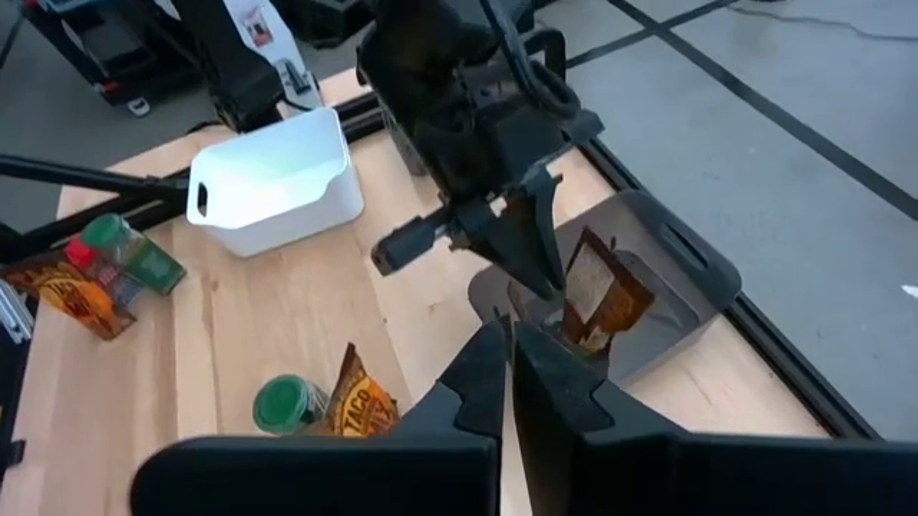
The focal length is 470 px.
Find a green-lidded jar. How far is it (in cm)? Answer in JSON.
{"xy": [106, 235], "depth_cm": 49.9}
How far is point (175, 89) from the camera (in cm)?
247.1
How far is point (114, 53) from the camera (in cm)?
229.2
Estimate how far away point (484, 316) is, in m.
0.396
